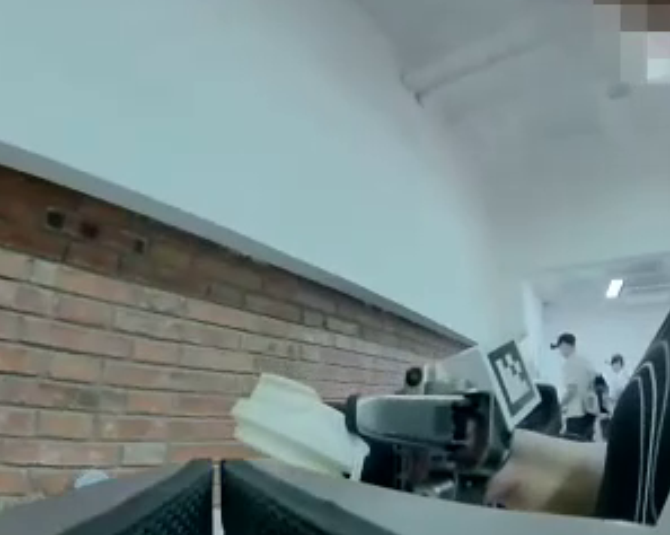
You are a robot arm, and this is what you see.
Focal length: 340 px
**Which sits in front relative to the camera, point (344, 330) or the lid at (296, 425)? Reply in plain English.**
The lid at (296, 425) is closest.

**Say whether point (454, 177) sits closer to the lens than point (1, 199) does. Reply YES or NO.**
NO

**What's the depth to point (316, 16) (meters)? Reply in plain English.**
It's 1.30 m away.

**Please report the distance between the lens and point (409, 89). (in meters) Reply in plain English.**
Depth: 2.03 m.

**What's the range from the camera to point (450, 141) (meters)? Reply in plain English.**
Roughly 2.57 m from the viewpoint.

